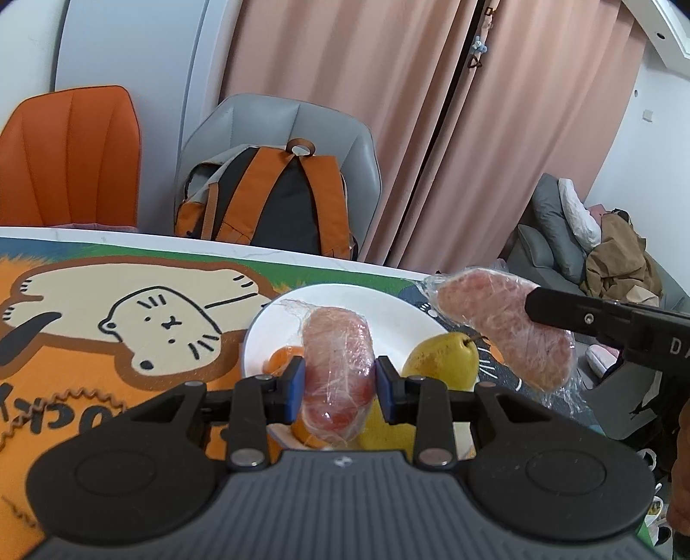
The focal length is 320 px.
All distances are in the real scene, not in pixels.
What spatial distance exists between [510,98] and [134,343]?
179.9cm

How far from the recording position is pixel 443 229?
1.734 metres

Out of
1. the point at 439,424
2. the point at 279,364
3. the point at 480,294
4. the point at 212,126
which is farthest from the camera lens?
the point at 212,126

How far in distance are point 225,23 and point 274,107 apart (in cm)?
42.0

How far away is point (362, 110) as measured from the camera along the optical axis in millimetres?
1271

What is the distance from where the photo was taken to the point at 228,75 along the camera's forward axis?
1.050 metres

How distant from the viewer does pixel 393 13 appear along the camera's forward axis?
3.241ft

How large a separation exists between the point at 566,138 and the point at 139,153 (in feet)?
7.261

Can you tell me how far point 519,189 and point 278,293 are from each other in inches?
73.54

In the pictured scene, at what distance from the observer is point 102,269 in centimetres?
29.2

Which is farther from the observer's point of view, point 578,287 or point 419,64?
point 578,287

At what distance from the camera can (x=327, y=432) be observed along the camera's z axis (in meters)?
0.130

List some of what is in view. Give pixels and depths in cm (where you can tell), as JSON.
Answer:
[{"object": "small orange mandarin", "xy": [280, 360]}, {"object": "yellow-green pear", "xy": [444, 366], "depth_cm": 22.3}, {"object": "bright cartoon-cat table mat", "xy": [130, 319], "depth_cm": 25.6}, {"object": "white round plate", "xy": [388, 307], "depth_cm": 33.0}]

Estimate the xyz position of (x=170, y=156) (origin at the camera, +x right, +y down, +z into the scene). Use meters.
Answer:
(-0.510, -0.389, 0.802)

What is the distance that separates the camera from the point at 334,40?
41.34 inches

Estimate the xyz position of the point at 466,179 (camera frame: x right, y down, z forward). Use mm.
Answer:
(660, -569, 1545)

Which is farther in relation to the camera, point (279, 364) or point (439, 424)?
point (279, 364)

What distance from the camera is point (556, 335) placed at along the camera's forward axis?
0.454 ft
